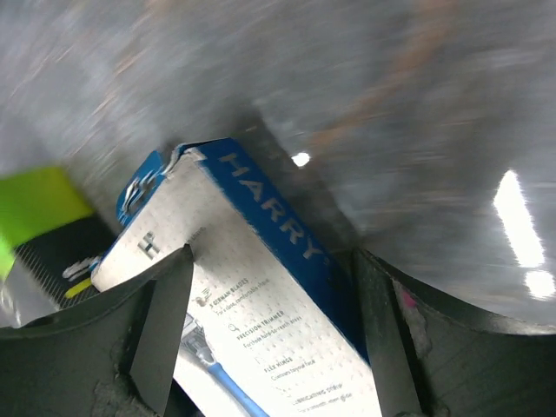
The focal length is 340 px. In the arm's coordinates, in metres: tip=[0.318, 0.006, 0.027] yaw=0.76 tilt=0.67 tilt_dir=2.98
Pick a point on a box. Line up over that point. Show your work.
Box: at (273, 339)
Spot straight below the gripper: (272, 256)
Gap right in the picture ~ 0.006 m
Gap up in the picture ~ -0.032 m
Picture right, in the arm's axes = (cos(yaw), sin(yaw)) = (cos(0.76), sin(0.76)) = (0.725, 0.689)
Picture up, in the arm's axes = (-sin(yaw), cos(yaw)) = (-0.689, 0.725)
Move = gap right * picture right + gap up * picture up = 0.006 * (0.725, 0.689) + (-0.032) * (-0.689, 0.725) = (0.026, -0.019) m
Target = tip + move = (0.318, 0.006) + (0.026, -0.019) = (0.344, -0.013) m
Distance to move = sqrt(0.026**2 + (-0.019)**2) = 0.032 m
Lined up before the move (within 0.02 m)? 0.032 >= 0.02, so no
